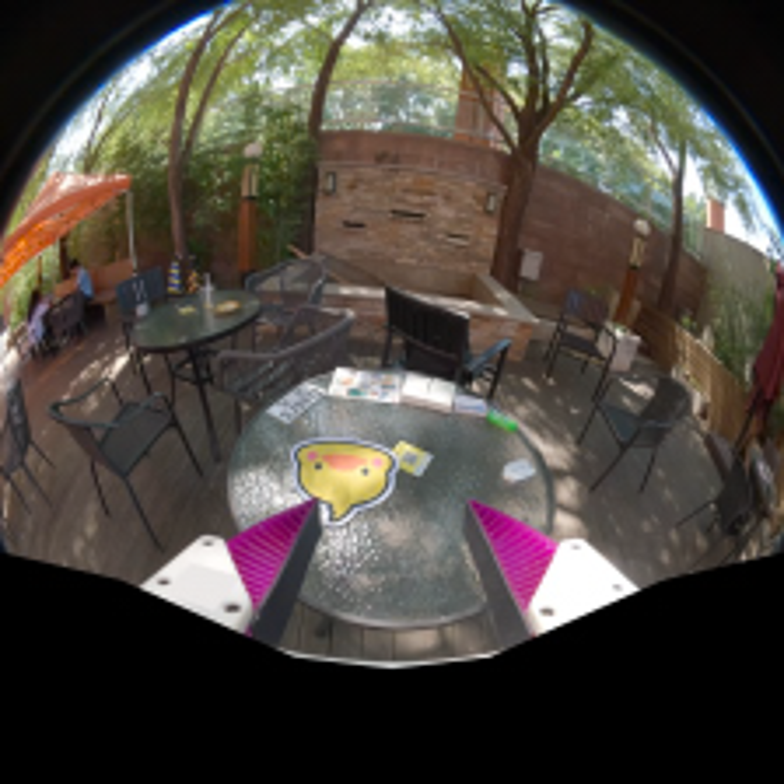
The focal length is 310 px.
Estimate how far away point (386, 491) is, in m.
0.624
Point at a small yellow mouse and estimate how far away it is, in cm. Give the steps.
Position in the image: (344, 470)
Endpoints: (299, 481), (393, 481)
Apparent size = 393 - 299 = 94 px
True size ≈ 20.6 cm
Distance = focal length * true size / apparent size = 310 * 20.6 / 94 = 67.9 cm
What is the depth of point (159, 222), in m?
2.952
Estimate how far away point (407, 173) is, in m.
3.381
